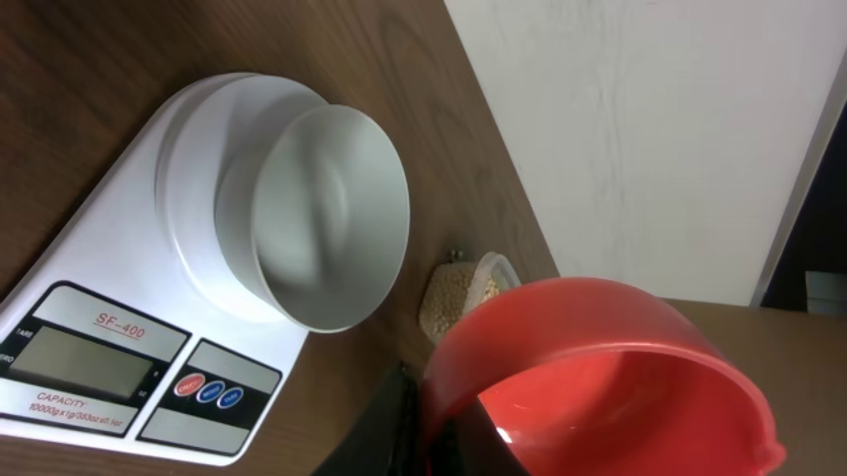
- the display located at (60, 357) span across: 20mm
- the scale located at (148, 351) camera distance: 210mm
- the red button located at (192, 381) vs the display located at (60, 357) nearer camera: the display
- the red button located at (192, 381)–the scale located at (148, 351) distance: 33mm
